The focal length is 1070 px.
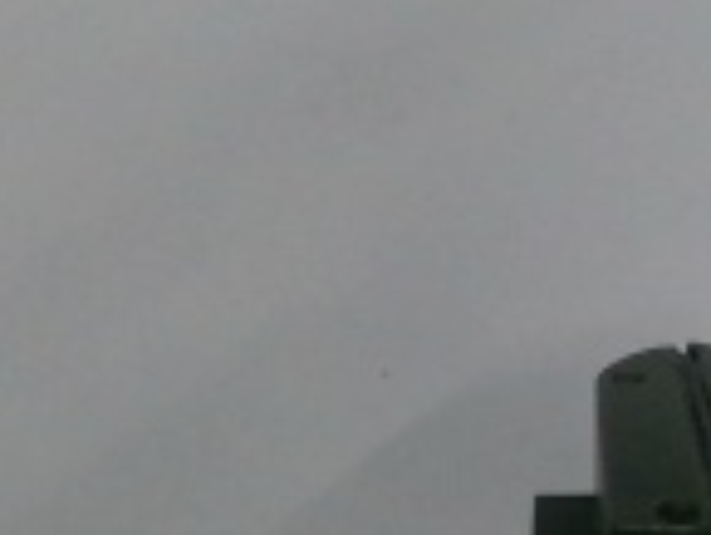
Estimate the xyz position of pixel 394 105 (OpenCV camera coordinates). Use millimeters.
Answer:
(6, -21, 145)

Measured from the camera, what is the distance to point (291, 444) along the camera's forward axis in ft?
0.408

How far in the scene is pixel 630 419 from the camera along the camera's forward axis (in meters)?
0.085

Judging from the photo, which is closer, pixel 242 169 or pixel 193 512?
pixel 193 512

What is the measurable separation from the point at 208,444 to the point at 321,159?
0.131ft

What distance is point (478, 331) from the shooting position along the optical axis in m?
0.126

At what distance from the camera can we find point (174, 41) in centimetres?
15.8

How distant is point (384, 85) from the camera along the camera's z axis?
0.147 meters

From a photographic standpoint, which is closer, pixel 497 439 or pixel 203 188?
pixel 497 439

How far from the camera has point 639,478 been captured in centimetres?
7.7

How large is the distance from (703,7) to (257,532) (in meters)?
0.090

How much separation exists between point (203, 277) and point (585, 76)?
5.6cm

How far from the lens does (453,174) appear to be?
13.8cm

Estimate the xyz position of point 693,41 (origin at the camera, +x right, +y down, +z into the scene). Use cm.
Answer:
(4.5, -3.0, 14.0)

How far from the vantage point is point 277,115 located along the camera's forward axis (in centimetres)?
14.8

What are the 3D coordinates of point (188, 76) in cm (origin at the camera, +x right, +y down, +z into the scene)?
(-2.1, -2.5, 15.5)

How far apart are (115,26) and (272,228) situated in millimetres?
42

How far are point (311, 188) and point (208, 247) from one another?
0.015m

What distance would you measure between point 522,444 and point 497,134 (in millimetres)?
43

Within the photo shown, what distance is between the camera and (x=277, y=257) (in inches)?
5.41
